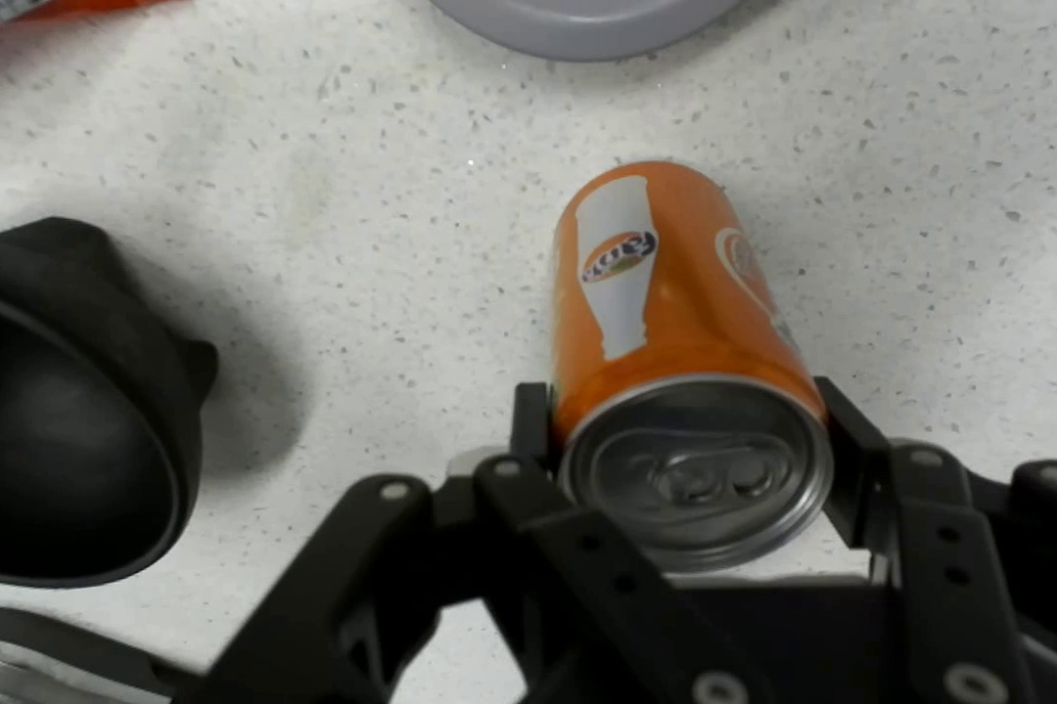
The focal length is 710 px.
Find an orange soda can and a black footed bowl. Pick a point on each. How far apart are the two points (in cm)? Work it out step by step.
Orange soda can: at (664, 285), depth ≈ 15.6 cm
Black footed bowl: at (47, 412), depth ≈ 25.2 cm
Offset across the image ≈ 20.5 cm
Depth offset = 25.2 - 15.6 = 9.6 cm
Distance = √(offset across the image² + depth offset²) = √(20.5² + 9.6²) = 22.6 cm
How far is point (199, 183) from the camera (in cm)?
21.9
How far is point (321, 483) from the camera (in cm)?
29.3
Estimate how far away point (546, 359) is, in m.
0.25
